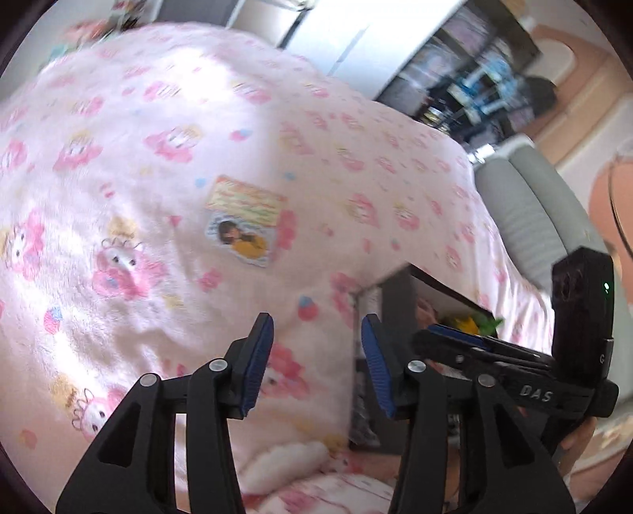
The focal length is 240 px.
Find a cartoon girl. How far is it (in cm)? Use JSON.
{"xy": [251, 245], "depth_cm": 29.9}
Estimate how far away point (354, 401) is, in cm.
25.7
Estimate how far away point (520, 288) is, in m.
0.57
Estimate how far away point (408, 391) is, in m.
0.07
